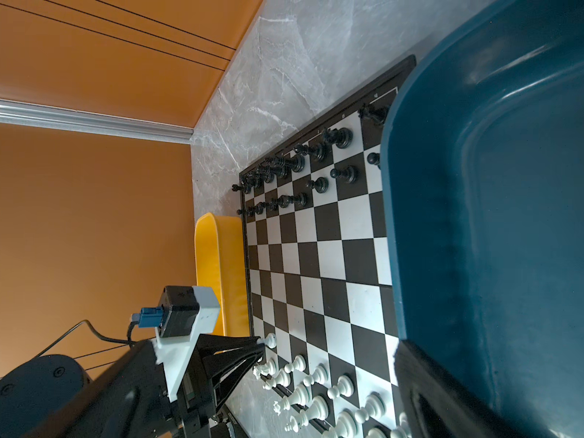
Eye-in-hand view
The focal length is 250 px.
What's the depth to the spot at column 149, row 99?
Estimated at 0.662 meters.
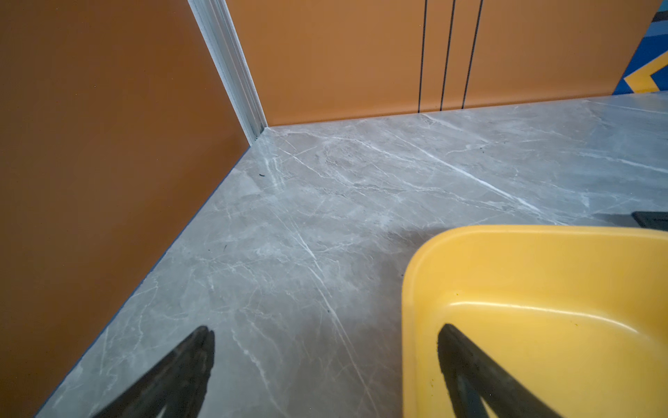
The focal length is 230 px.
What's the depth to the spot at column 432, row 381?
Estimated at 0.143 meters.
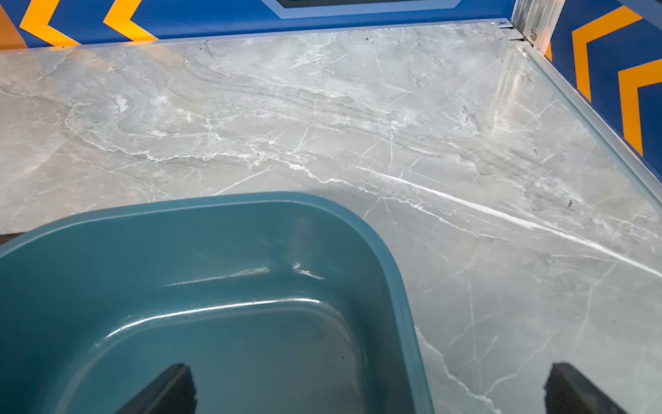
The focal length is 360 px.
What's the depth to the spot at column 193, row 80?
Estimated at 0.335 meters.
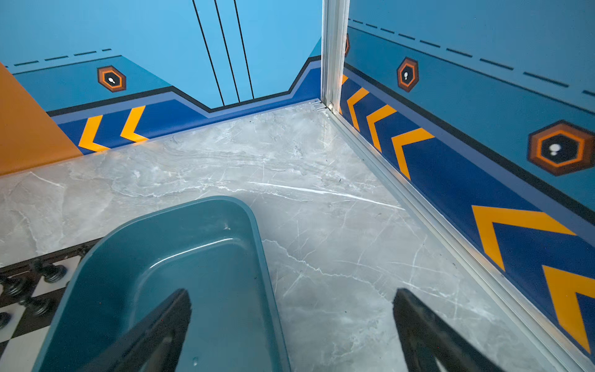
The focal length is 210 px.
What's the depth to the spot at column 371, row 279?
Estimated at 0.225 meters.
